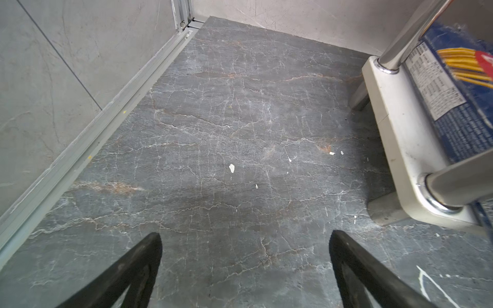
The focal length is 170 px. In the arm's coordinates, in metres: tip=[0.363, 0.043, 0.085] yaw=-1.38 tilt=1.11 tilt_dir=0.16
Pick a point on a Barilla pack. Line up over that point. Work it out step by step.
Barilla pack: at (449, 64)
Going straight down, the gripper lands at: (238, 260)
Offset right in the image ~ 0.199 m
Offset up in the image ~ 0.144 m
Image right, in the arm's axes = (cos(yaw), sin(yaw)) = (cos(-1.38), sin(-1.38)) = (0.190, -0.982)
Image up, in the arm's axes = (-sin(yaw), cos(yaw)) = (0.982, 0.190)
Move = offset right * image right + offset up * image up = 0.199 * (0.190, -0.982) + 0.144 * (0.982, 0.190) = (0.179, -0.168) m
New position = tip + move = (0.363, 0.043) + (0.179, -0.168) = (0.542, -0.125) m
Distance to move = sqrt(0.179**2 + (-0.168)**2) = 0.245 m
Already lined up (within 0.02 m)? 0.245 >= 0.02, so no
